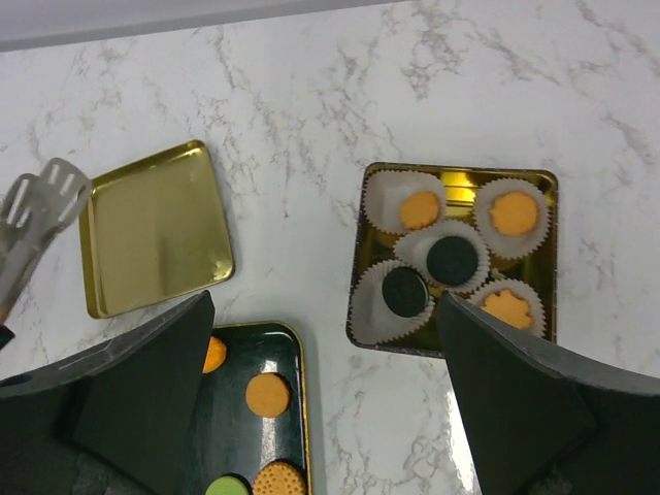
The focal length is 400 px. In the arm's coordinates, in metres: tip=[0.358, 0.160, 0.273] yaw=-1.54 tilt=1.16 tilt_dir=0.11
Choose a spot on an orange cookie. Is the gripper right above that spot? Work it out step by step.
Orange cookie: at (266, 392)
Going straight down, the gripper lands at: (374, 340)
Gap right in the picture: about -0.108 m
Gap up in the picture: about -0.045 m
Picture right, in the arm's axes = (cos(yaw), sin(yaw)) = (cos(-1.54), sin(-1.54)) = (0.031, -1.000)
Picture up, in the arm's axes = (-sin(yaw), cos(yaw)) = (1.000, 0.031)
Move = gap right * picture right + gap up * picture up = -0.108 * (0.031, -1.000) + (-0.045) * (1.000, 0.031) = (-0.048, 0.107) m
New position = tip + move = (0.358, 0.160) + (-0.048, 0.107) = (0.310, 0.267) m
Length of the move = sqrt((-0.048)^2 + 0.107^2) = 0.117 m
Lined up (within 0.02 m)? 0.117 >= 0.02, so no
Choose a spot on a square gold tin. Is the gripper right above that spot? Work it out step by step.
Square gold tin: at (155, 237)
Going straight down, the gripper lands at: (374, 340)
Gap right in the picture: about -0.250 m
Gap up in the picture: about 0.124 m
Picture right, in the arm's axes = (cos(yaw), sin(yaw)) = (cos(-1.54), sin(-1.54)) = (0.031, -1.000)
Picture up, in the arm's axes = (-sin(yaw), cos(yaw)) = (1.000, 0.031)
Move = gap right * picture right + gap up * picture up = -0.250 * (0.031, -1.000) + 0.124 * (1.000, 0.031) = (0.116, 0.254) m
New position = tip + move = (0.358, 0.160) + (0.116, 0.254) = (0.474, 0.414) m
Length of the move = sqrt(0.116^2 + 0.254^2) = 0.279 m
Lined up (within 0.02 m)? 0.279 >= 0.02, so no
